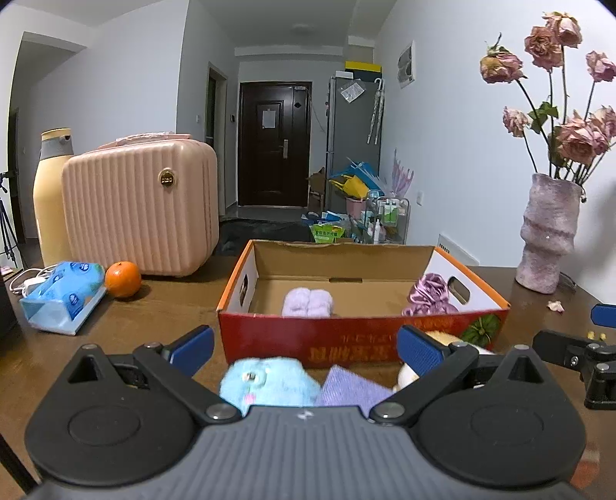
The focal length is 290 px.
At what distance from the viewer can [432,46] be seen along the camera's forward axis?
1.34 meters

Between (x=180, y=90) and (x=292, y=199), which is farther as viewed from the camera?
(x=292, y=199)

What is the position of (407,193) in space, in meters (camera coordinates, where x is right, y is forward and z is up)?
(0.757, 2.030, 0.474)

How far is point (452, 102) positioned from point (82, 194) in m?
1.62

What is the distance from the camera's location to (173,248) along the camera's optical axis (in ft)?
1.46

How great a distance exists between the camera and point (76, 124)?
2199 mm

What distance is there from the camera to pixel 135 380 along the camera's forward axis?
0.268 ft

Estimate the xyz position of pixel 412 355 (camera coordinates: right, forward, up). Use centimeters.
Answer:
(4.9, 12.2, -4.6)

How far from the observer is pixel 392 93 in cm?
231.7

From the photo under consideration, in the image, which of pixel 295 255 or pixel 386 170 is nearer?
pixel 295 255

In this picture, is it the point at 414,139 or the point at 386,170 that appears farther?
the point at 386,170

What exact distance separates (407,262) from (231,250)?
971 millimetres

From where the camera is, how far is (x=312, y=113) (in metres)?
4.30

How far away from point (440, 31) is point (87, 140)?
11.130 feet

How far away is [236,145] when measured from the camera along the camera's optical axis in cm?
447.6

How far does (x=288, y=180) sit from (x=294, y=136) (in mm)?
753

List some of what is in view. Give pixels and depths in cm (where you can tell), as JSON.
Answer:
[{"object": "yellow-and-white plush", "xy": [443, 339]}, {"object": "rolled lilac towel", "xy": [307, 303], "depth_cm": 33.2}, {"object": "light blue plush", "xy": [270, 381], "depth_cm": 22.8}, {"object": "pink suitcase", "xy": [143, 208], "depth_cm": 41.8}, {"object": "yellow bottle", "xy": [50, 192]}, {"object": "orange", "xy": [122, 279], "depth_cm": 38.6}]

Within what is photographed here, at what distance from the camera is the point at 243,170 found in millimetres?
4665
